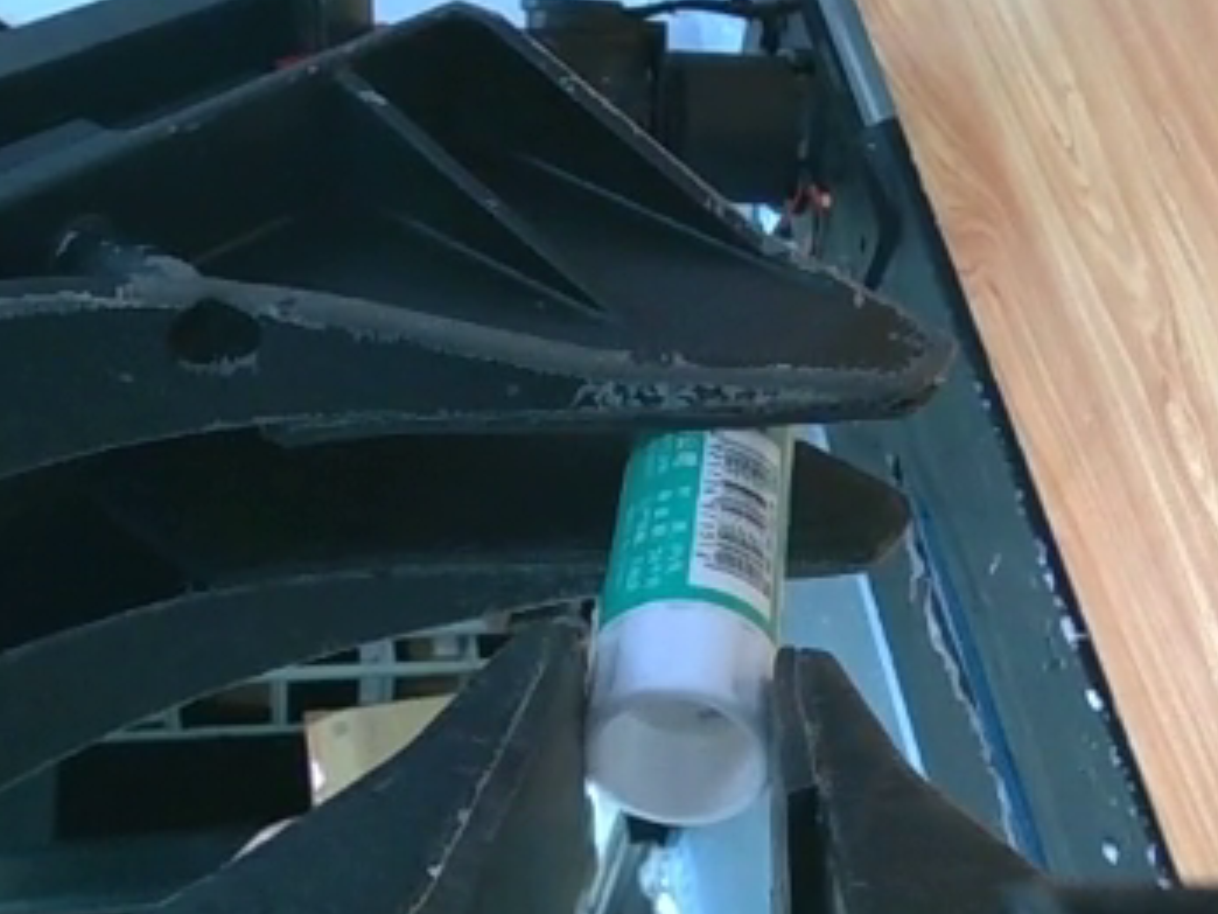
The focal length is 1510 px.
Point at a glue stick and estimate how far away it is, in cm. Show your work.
Location: (694, 558)
Endpoints: (599, 617), (773, 630)
Span in the image = √((773 - 599)² + (630 - 617)²) = 174 px
True span ≈ 1.7 cm
Distance = focal length · true span / span in the image = 1510 · 1.7 / 174 = 14.8 cm
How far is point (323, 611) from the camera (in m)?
0.18
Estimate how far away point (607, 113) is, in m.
0.19
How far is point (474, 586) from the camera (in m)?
0.18
